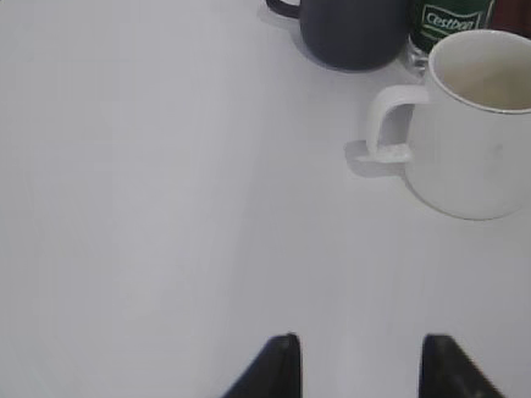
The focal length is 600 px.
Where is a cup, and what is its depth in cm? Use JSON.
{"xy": [491, 88], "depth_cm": 39.7}
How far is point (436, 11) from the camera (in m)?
0.44
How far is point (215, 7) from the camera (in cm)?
53.7
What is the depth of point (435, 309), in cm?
33.8
